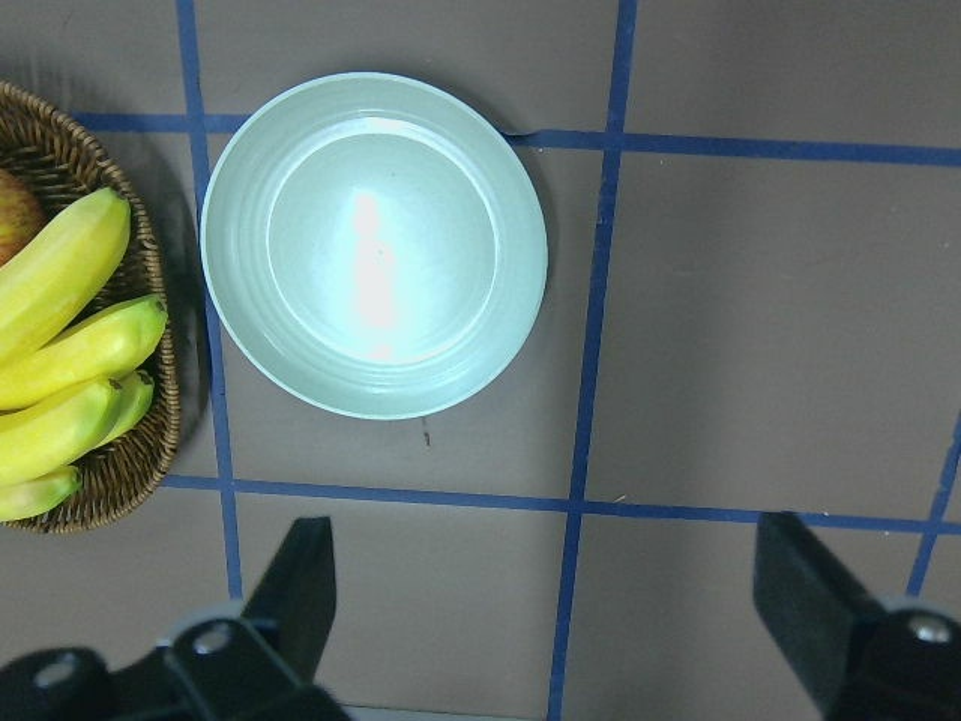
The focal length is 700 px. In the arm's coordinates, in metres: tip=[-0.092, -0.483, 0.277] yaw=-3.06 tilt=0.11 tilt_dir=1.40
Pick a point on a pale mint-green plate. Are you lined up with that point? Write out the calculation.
Pale mint-green plate: pixel (376, 244)
Where the gripper would land: (534, 287)
Error right in the image ~ -0.092 m
Error up in the image ~ 0.024 m
Image right, in the arm's axes = (cos(yaw), sin(yaw)) = (cos(-3.06), sin(-3.06)) = (-0.997, -0.082)
Image up, in the arm's axes = (-sin(yaw), cos(yaw)) = (0.082, -0.997)
Move = error right * image right + error up * image up = -0.092 * (-0.997, -0.082) + 0.024 * (0.082, -0.997) = (0.094, -0.016) m
New position = tip + move = (-0.092, -0.483) + (0.094, -0.016) = (0.002, -0.499) m
Length of the move = sqrt(0.094**2 + (-0.016)**2) = 0.095 m
Lined up (within 0.02 m)? 0.095 >= 0.02, so no
